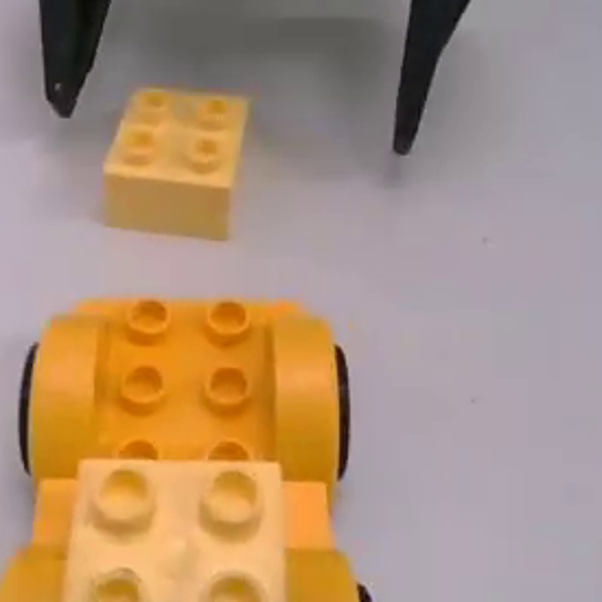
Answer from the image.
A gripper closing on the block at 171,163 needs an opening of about 1.2 in.
